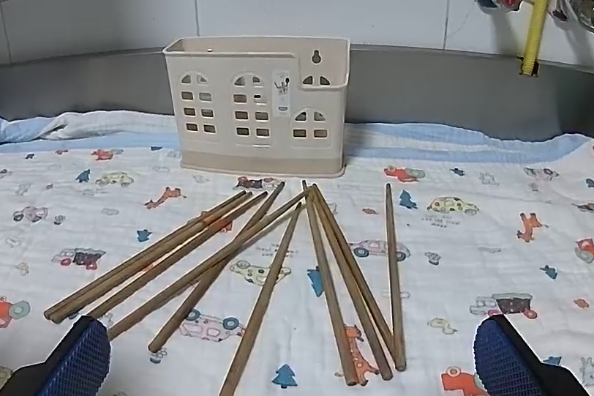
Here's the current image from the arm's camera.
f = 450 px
> Taking horizontal pixel position as a number rising toward the right, does the yellow hose located at (535, 44) score higher than the chopstick located at (287, 238)?
yes
> A tight bounding box around the chopstick located at (287, 238) must grow to also include the yellow hose located at (535, 44). Which side edge has to be pushed outward, the right or left one?
right
